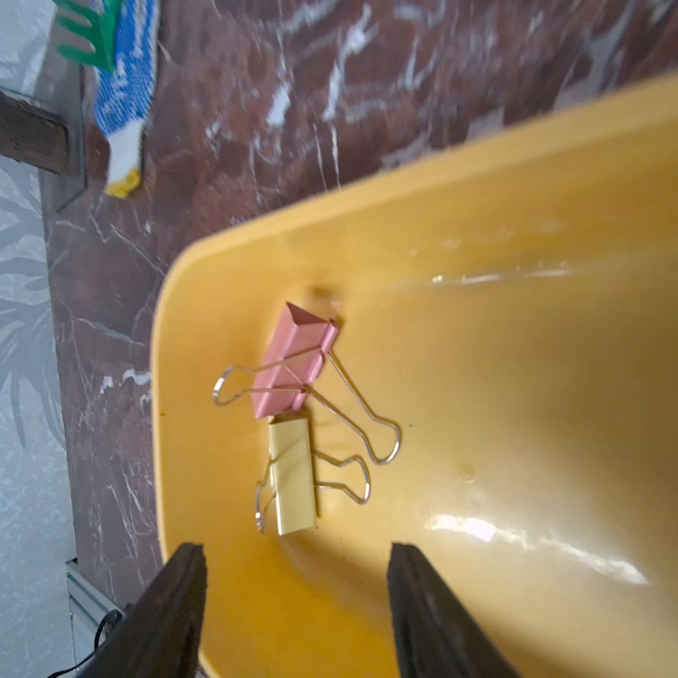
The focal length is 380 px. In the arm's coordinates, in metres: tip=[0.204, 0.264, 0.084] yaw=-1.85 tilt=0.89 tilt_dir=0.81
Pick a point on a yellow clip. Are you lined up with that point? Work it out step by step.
Yellow clip: at (291, 478)
Where the gripper would land if lowered straight down: (441, 471)
Offset right in the image ≈ -0.065 m
Offset up in the image ≈ -0.019 m
Image right, in the arm's axes = (cos(yaw), sin(yaw)) = (cos(-1.85), sin(-1.85)) = (-0.276, -0.961)
Image up, in the arm's axes = (-sin(yaw), cos(yaw)) = (0.961, -0.276)
Move = offset right × image right + offset up × image up = -0.065 × (-0.276, -0.961) + (-0.019) × (0.961, -0.276) = (0.000, 0.068) m
Target = tip + move = (0.204, 0.264) + (0.000, 0.068) = (0.204, 0.332) m
Length of the move = √(0.000² + 0.068²) = 0.068 m
Lined up (within 0.02 m)? 0.068 ≥ 0.02, so no
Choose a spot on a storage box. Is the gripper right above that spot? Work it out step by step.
Storage box: at (169, 329)
Where the gripper would land if lowered straight down: (441, 471)
Offset right in the image ≈ -0.101 m
Offset up in the image ≈ 0.048 m
Image right, in the arm's axes = (cos(yaw), sin(yaw)) = (cos(-1.85), sin(-1.85)) = (-0.276, -0.961)
Image up, in the arm's axes = (-sin(yaw), cos(yaw)) = (0.961, -0.276)
Move = offset right × image right + offset up × image up = -0.101 × (-0.276, -0.961) + 0.048 × (0.961, -0.276) = (0.074, 0.084) m
Target = tip + move = (0.204, 0.264) + (0.074, 0.084) = (0.278, 0.348) m
Length of the move = √(0.074² + 0.084²) = 0.112 m
Lined up (within 0.02 m)? 0.112 ≥ 0.02, so no
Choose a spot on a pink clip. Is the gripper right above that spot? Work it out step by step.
Pink clip: at (296, 363)
Where the gripper would land if lowered straight down: (441, 471)
Offset right in the image ≈ -0.060 m
Offset up in the image ≈ 0.034 m
Image right, in the arm's axes = (cos(yaw), sin(yaw)) = (cos(-1.85), sin(-1.85)) = (-0.276, -0.961)
Image up, in the arm's axes = (-sin(yaw), cos(yaw)) = (0.961, -0.276)
Move = offset right × image right + offset up × image up = -0.060 × (-0.276, -0.961) + 0.034 × (0.961, -0.276) = (0.049, 0.048) m
Target = tip + move = (0.204, 0.264) + (0.049, 0.048) = (0.253, 0.312) m
Length of the move = √(0.049² + 0.048²) = 0.069 m
Lined up (within 0.02 m)? 0.069 ≥ 0.02, so no
